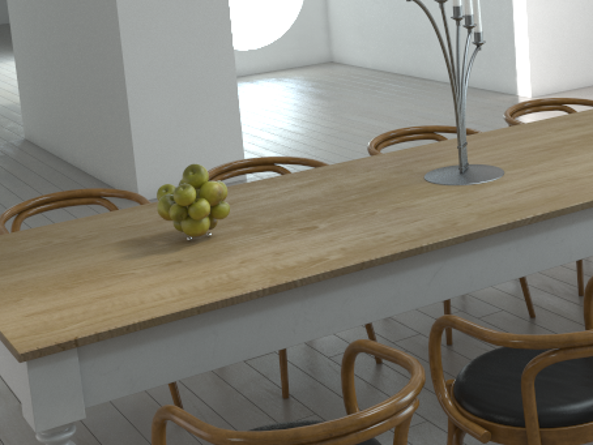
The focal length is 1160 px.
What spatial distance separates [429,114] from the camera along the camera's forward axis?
887 centimetres

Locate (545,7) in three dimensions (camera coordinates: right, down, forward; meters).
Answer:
(1.99, -1.71, 9.02)

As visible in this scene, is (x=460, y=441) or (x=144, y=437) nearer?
(x=460, y=441)

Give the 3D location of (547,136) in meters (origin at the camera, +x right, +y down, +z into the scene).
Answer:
(0.93, -0.31, 4.20)

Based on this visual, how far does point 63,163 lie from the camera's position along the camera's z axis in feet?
27.4

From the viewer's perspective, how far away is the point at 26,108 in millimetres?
9187

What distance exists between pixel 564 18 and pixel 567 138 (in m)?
5.32

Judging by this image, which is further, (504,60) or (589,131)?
(504,60)

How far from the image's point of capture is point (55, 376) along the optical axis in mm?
2743

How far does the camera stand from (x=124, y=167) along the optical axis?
7245 millimetres

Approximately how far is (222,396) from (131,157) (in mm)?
3061

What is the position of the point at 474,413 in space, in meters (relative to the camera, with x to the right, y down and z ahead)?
(0.44, 0.47, 2.90)

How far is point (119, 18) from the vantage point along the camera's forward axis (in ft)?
22.3

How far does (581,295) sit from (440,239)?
1.90m

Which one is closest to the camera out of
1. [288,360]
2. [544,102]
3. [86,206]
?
[288,360]

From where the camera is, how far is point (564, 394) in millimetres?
2860

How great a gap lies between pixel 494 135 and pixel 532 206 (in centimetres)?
101

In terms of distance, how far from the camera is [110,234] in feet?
11.5

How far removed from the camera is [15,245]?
11.5ft

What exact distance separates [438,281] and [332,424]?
3.18 ft

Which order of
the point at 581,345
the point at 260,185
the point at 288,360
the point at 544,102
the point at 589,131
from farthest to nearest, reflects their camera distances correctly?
the point at 544,102 → the point at 288,360 → the point at 589,131 → the point at 260,185 → the point at 581,345

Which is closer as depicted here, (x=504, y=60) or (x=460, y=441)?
(x=460, y=441)

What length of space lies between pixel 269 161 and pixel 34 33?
14.6 feet
